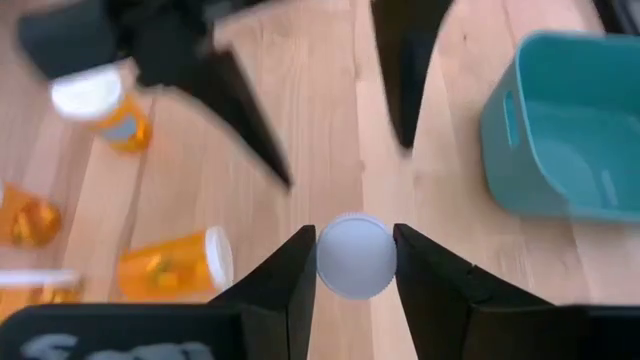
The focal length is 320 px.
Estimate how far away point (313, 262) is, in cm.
8.8
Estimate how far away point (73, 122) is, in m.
0.283
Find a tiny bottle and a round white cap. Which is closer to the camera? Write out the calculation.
Tiny bottle: pixel (30, 216), depth ≈ 23.2 cm
Round white cap: pixel (356, 245), depth ≈ 10.1 cm
Compare the depths: 10.1 < 23.2
Answer: round white cap
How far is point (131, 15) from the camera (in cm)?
10.5
